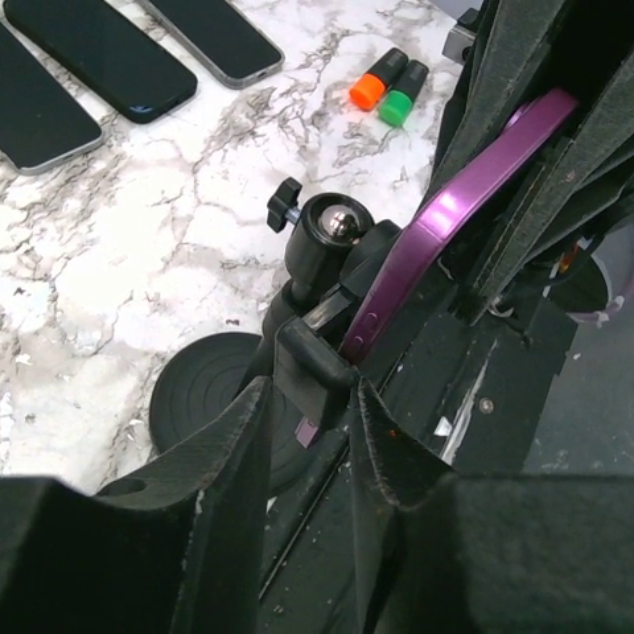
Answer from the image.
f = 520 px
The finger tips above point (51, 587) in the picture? Yes.
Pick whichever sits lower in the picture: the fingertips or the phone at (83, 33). The fingertips are lower in the picture.
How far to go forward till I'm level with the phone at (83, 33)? 37.2 centimetres forward.
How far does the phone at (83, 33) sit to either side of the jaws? Approximately 19.8 centimetres to the left.
